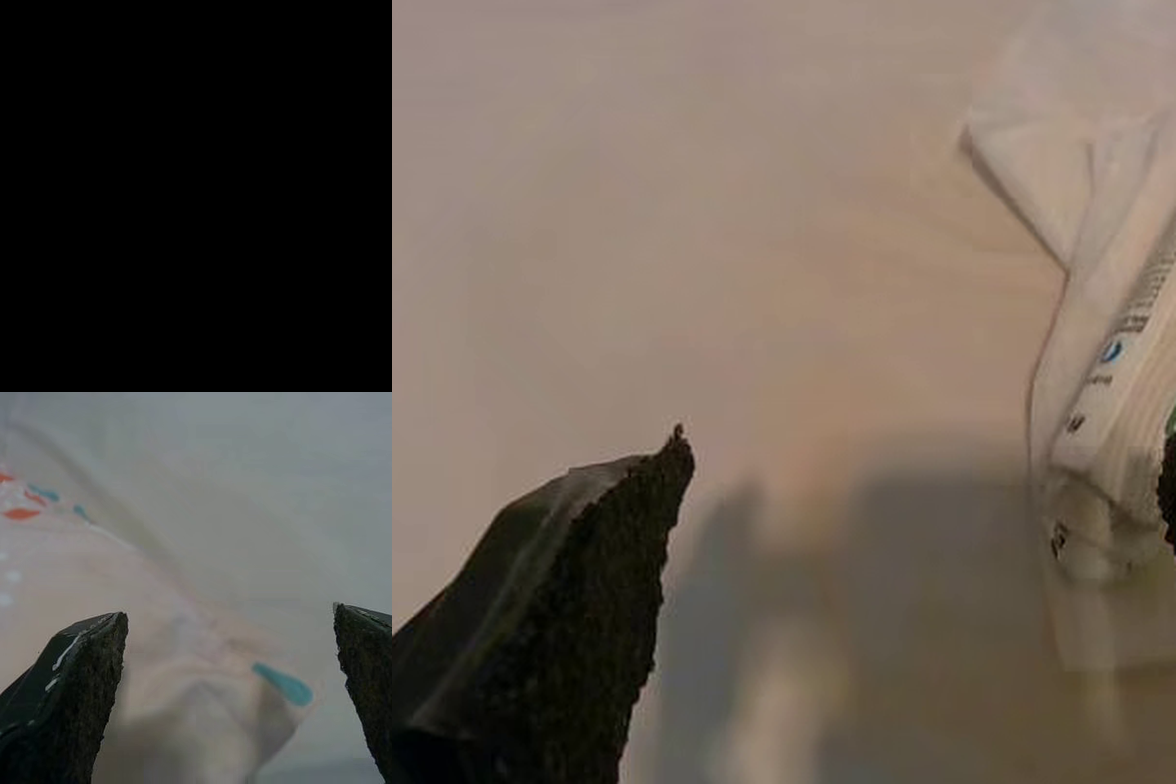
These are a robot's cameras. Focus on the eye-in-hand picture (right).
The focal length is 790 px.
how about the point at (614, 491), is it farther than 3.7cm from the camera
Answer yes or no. Yes.
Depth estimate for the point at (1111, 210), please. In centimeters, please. About 13.9cm.
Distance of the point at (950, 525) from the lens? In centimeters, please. The depth is 12.9cm.
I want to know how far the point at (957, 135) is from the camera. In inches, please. Maybe 6.3in.
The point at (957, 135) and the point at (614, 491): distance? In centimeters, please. I'd say 11.3cm.
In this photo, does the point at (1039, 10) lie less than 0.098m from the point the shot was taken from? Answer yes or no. No.
